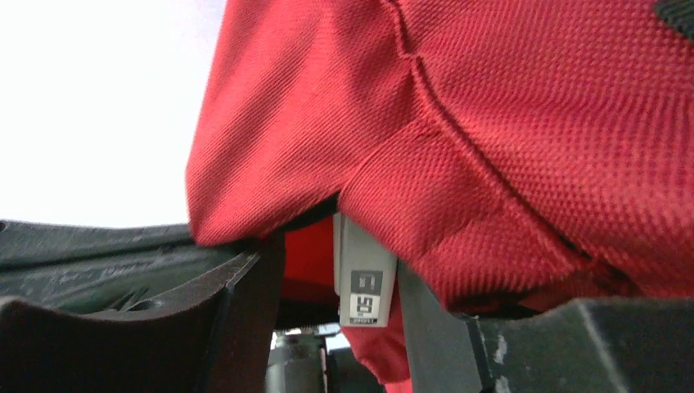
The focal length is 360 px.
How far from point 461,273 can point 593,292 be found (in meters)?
0.024

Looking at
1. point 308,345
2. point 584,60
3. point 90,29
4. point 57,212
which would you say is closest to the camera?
point 584,60

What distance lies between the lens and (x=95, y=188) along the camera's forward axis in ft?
1.657

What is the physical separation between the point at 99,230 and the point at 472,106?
128 mm

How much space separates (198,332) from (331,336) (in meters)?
0.364

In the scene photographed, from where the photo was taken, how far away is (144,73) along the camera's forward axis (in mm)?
447

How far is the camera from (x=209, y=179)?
109 millimetres

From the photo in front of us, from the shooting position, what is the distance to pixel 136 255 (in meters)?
0.120

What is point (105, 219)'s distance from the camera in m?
0.529

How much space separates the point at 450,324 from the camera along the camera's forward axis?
6.6cm

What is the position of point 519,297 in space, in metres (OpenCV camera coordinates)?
(0.034, 0.021, 0.072)

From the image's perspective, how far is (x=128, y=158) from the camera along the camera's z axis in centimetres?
49.4

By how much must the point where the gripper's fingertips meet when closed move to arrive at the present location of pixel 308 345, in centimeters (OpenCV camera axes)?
(-4.0, 13.7, 21.8)

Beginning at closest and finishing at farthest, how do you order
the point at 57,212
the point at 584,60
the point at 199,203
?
the point at 584,60
the point at 199,203
the point at 57,212

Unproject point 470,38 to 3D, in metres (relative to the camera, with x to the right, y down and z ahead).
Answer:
(0.024, -0.031, 0.071)

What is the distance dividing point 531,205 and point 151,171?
0.552 m

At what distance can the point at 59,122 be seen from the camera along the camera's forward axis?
0.458 metres

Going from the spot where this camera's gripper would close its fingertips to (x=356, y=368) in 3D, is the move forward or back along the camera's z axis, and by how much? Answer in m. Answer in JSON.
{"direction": "forward", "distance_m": 0.231}

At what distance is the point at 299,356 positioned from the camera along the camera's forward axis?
0.356m

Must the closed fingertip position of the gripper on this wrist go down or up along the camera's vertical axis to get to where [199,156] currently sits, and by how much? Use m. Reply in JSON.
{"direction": "up", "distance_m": 0.030}

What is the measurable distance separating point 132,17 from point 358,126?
0.473 meters

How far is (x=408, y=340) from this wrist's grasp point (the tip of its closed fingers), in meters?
0.051

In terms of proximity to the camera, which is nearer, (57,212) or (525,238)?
(525,238)

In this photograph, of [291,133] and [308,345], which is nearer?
[291,133]

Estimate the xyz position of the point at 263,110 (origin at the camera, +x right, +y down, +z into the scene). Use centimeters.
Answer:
(-2.5, -2.3, 9.9)

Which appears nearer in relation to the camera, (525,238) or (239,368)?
(525,238)

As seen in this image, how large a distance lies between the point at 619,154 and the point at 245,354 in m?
0.095
